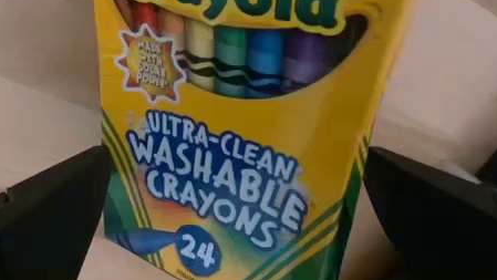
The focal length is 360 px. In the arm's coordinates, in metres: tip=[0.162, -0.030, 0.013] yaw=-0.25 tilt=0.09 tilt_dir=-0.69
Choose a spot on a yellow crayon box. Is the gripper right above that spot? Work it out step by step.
Yellow crayon box: pixel (242, 107)
Going straight down, the gripper lands at: (241, 160)
Offset right in the picture: about -0.004 m
Offset up in the picture: about 0.026 m
Picture right, in the arm's axes = (cos(yaw), sin(yaw)) = (cos(-0.25), sin(-0.25)) = (0.969, -0.247)
Picture up, in the arm's axes = (-sin(yaw), cos(yaw)) = (0.247, 0.969)
Move = offset right * picture right + offset up * picture up = -0.004 * (0.969, -0.247) + 0.026 * (0.247, 0.969) = (0.003, 0.026) m
New position = tip + move = (0.162, -0.030) + (0.003, 0.026) = (0.165, -0.004) m
Distance to move = sqrt(0.003^2 + 0.026^2) = 0.026 m
Lined up (within 0.02 m)? 0.026 >= 0.02, so no
